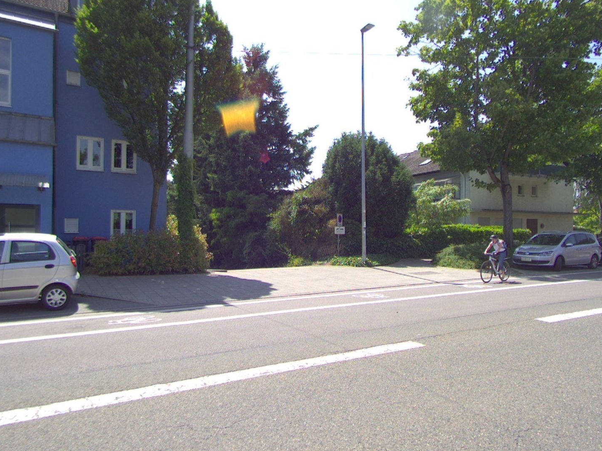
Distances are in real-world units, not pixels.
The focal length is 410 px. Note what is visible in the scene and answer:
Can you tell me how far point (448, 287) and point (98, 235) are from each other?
11.9 metres

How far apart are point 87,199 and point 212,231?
57.7 feet

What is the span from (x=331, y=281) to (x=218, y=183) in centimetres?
1935

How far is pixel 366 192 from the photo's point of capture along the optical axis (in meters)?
20.2

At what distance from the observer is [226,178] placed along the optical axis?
30402 mm

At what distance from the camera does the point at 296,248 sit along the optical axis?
24.7 m

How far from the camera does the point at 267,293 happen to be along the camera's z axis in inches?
419

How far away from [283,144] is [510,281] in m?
25.3

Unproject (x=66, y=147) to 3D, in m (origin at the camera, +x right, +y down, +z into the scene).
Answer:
(-8.87, -2.82, 15.06)

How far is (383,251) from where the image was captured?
20.9 m

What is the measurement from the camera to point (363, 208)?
20974 millimetres

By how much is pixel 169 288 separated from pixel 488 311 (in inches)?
291

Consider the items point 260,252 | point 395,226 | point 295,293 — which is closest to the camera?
point 295,293

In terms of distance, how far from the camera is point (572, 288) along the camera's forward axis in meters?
11.1

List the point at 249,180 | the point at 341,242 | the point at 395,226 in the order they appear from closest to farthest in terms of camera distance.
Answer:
the point at 341,242, the point at 395,226, the point at 249,180

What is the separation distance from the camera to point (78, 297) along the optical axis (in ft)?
30.2

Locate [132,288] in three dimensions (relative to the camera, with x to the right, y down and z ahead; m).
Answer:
(-4.29, 1.55, 10.23)

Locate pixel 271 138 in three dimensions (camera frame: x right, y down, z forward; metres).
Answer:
(-2.39, -6.66, 32.71)

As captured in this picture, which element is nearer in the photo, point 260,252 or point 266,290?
point 266,290

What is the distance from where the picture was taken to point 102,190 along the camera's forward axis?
1575 cm

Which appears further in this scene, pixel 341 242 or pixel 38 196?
pixel 341 242

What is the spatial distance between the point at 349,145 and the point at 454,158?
19.0 ft

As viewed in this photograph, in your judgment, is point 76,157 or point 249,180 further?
point 249,180
